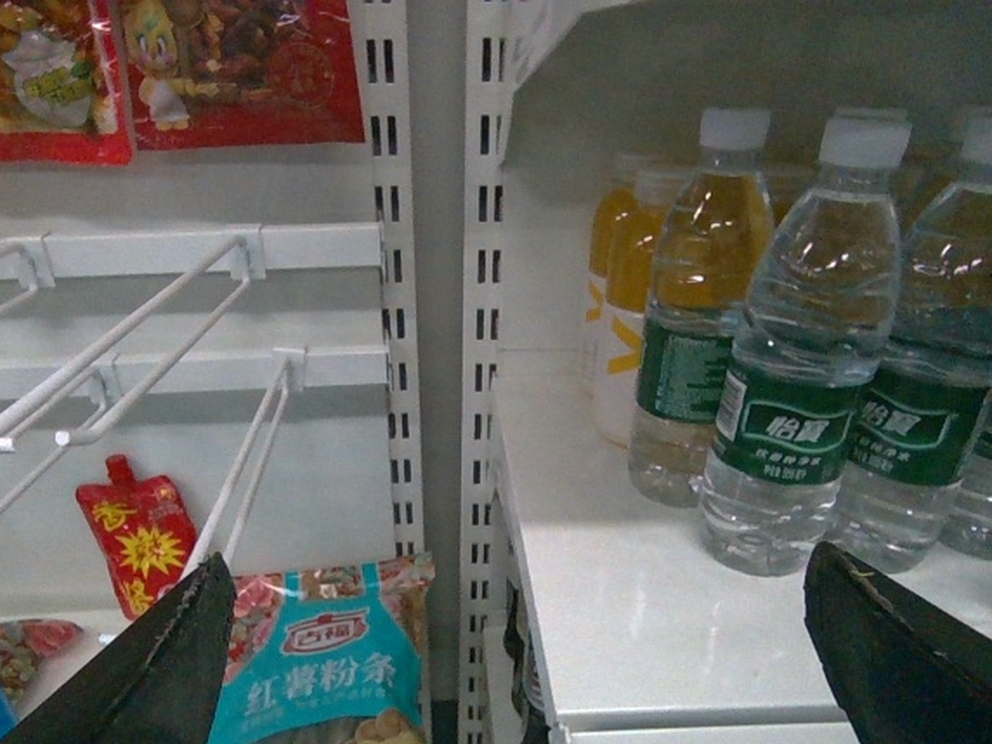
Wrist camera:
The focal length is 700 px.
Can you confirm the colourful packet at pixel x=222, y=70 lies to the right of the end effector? no
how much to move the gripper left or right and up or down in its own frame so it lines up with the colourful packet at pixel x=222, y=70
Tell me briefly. Shift 145 mm left and 44 mm up.
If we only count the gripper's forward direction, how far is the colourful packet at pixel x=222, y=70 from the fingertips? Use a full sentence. The forward offset of the colourful packet at pixel x=222, y=70 from the gripper's fingertips along the tool axis is 392 mm.
